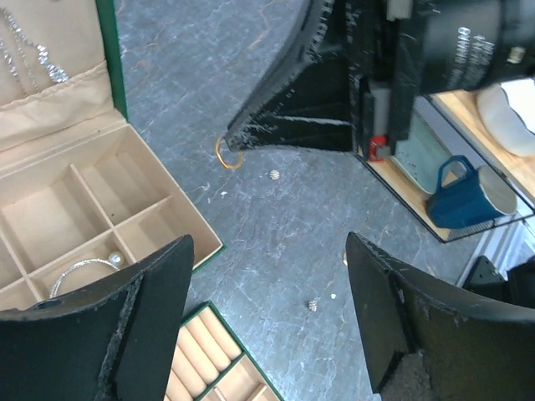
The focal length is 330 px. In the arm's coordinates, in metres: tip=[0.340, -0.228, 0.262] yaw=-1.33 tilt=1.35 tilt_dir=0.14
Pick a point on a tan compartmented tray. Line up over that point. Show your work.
Tan compartmented tray: at (212, 369)
Spot straight below the gripper: (178, 310)
Gap right in the picture ~ 0.038 m
Gap up in the picture ~ -0.058 m
Picture right, in the arm's axes = (cos(yaw), sin(yaw)) = (cos(-1.33), sin(-1.33)) = (0.238, -0.971)
Picture up, in the arm's axes = (-sin(yaw), cos(yaw)) = (0.971, 0.238)
Move = gap right * picture right + gap up * picture up = 0.038 * (0.238, -0.971) + (-0.058) * (0.971, 0.238) = (-0.047, -0.051) m
Target = tip + move = (0.340, -0.228) + (-0.047, -0.051) = (0.293, -0.279) m
Distance to move = sqrt((-0.047)**2 + (-0.051)**2) = 0.069 m
Lined up before moving (within 0.02 m)? 0.069 >= 0.02, so no
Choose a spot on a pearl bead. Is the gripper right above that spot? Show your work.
Pearl bead: at (115, 258)
Spot straight below the gripper: (178, 310)
Gap right in the picture ~ -0.071 m
Gap up in the picture ~ 0.045 m
Picture right, in the arm's axes = (cos(yaw), sin(yaw)) = (cos(-1.33), sin(-1.33)) = (0.238, -0.971)
Picture up, in the arm's axes = (-sin(yaw), cos(yaw)) = (0.971, 0.238)
Move = gap right * picture right + gap up * picture up = -0.071 * (0.238, -0.971) + 0.045 * (0.971, 0.238) = (0.027, 0.080) m
Target = tip + move = (0.340, -0.228) + (0.027, 0.080) = (0.367, -0.148) m
Distance to move = sqrt(0.027**2 + 0.080**2) = 0.084 m
Lined up (within 0.02 m)? 0.084 >= 0.02, so no
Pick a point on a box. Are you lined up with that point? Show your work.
Box: at (86, 191)
Spot straight below the gripper: (178, 310)
Gap right in the picture ~ -0.109 m
Gap up in the picture ~ 0.104 m
Picture right, in the arm's axes = (cos(yaw), sin(yaw)) = (cos(-1.33), sin(-1.33)) = (0.238, -0.971)
Picture up, in the arm's axes = (-sin(yaw), cos(yaw)) = (0.971, 0.238)
Move = gap right * picture right + gap up * picture up = -0.109 * (0.238, -0.971) + 0.104 * (0.971, 0.238) = (0.075, 0.131) m
Target = tip + move = (0.340, -0.228) + (0.075, 0.131) = (0.415, -0.097) m
Distance to move = sqrt(0.075**2 + 0.131**2) = 0.151 m
Lined up (within 0.02 m)? 0.151 >= 0.02, so no
